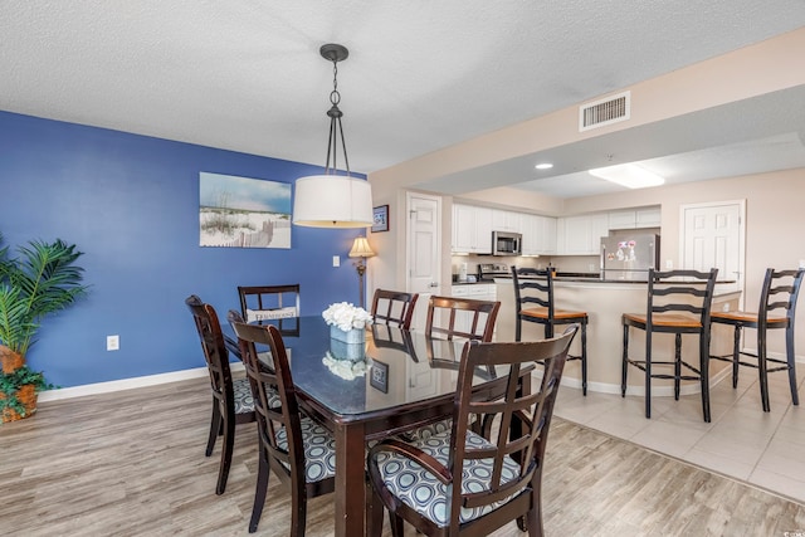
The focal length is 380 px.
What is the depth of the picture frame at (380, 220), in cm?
455.9
